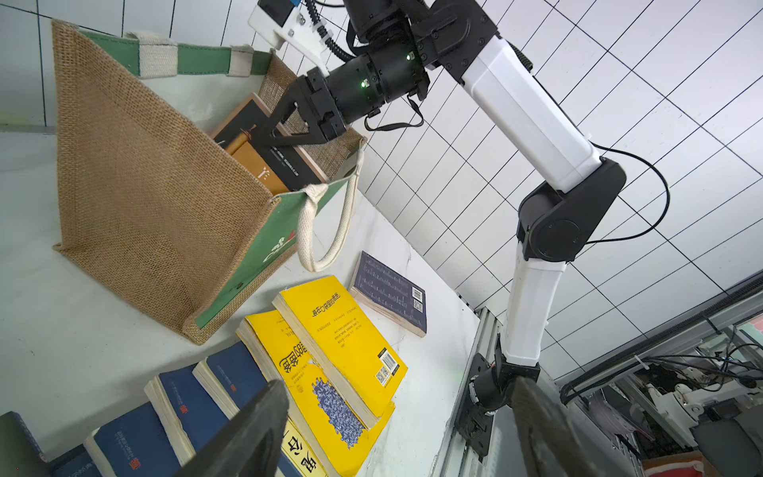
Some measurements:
Which way should I jog the tool to line it up with the tan-and-black book at x=265, y=165, left or right?
left
Along the viewing direction, how far away is the tan-and-black book at x=265, y=165? [meters]
0.345
